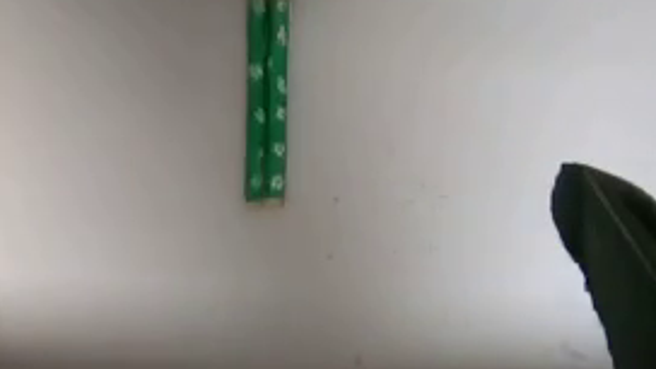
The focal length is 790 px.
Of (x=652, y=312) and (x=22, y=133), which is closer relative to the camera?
(x=652, y=312)

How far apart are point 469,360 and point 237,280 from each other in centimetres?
9.3

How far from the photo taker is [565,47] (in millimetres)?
294

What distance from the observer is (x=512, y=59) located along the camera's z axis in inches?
11.59

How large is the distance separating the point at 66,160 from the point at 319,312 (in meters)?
0.114

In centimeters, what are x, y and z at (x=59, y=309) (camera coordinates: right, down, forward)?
(-10.8, 5.0, 30.2)

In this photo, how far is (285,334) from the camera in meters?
0.306

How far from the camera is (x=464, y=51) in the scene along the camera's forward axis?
294mm

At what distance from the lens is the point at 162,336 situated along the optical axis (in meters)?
0.305

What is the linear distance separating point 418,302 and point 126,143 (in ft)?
0.415

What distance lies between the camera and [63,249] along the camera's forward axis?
301mm

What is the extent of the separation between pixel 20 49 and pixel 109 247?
84 millimetres

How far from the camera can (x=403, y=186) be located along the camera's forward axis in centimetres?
30.2

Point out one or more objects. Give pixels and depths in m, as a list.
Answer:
- pale drawer floor (618, 61): 0.295 m
- chopsticks (271, 1): 0.280 m

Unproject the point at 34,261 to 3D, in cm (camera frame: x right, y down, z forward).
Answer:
(-11.7, 3.1, 30.0)

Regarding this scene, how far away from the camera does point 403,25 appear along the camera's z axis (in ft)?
0.955

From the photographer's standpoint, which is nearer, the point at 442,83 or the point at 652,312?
the point at 652,312
